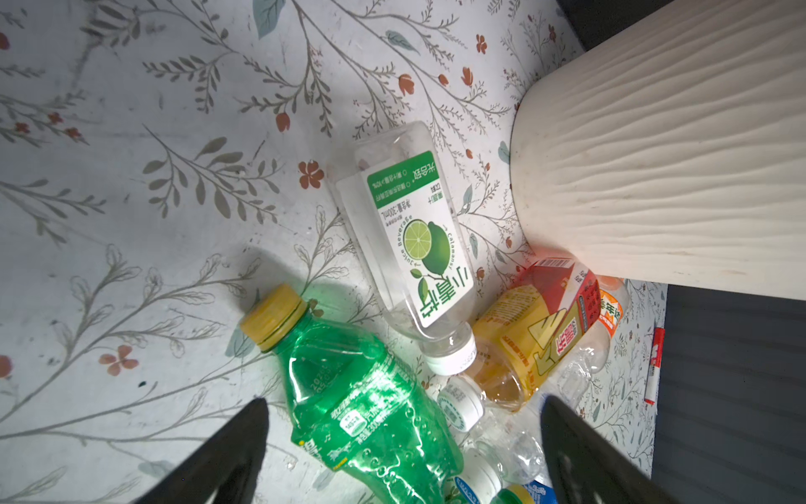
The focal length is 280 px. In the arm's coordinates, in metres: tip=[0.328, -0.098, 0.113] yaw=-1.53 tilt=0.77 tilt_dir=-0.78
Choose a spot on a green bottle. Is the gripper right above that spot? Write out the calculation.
Green bottle: pixel (367, 422)
Spot straight below the gripper: (323, 358)
Offset right in the image ≈ 0.023 m
Offset up in the image ≈ -0.036 m
Image right, in the arm's axes = (cos(yaw), sin(yaw)) = (cos(-1.53), sin(-1.53)) = (0.041, -0.999)
Image up, in the arm's axes = (-sin(yaw), cos(yaw)) = (0.999, 0.041)
Move = offset right × image right + offset up × image up = 0.023 × (0.041, -0.999) + (-0.036) × (0.999, 0.041) = (-0.035, -0.024) m
Goal = tip + move = (0.328, -0.098) + (-0.035, -0.024) = (0.293, -0.122) m
Length of the move = √((-0.035)² + (-0.024)²) = 0.042 m
Lined up (within 0.02 m)? 0.042 ≥ 0.02, so no
